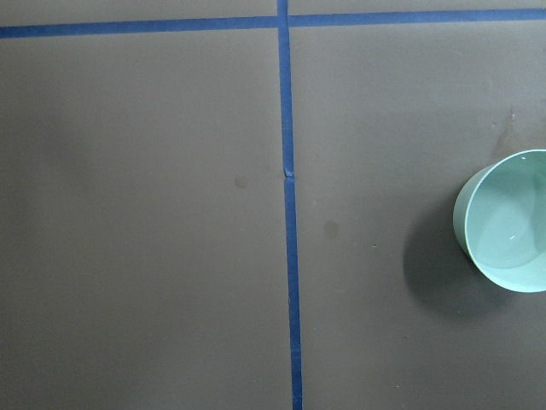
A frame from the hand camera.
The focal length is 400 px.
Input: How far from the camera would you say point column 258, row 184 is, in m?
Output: 0.354 m
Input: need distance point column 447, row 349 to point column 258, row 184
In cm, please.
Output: 23.8 cm
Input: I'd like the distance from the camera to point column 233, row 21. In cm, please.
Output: 34.0 cm
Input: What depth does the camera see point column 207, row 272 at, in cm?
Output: 36.0 cm
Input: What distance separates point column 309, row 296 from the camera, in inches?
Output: 14.4 in
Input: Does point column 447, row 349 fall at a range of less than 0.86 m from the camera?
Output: Yes
